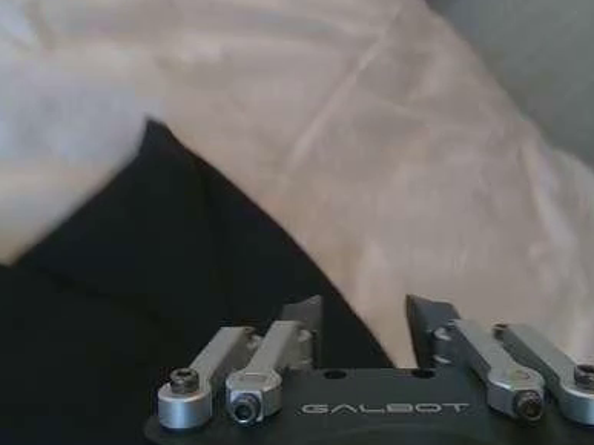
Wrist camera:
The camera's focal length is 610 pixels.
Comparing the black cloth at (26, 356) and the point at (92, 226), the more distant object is the point at (92, 226).
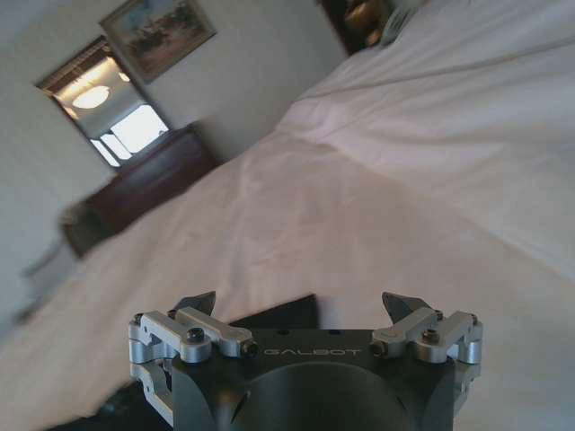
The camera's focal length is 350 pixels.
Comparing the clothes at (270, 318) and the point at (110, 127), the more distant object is the point at (110, 127).
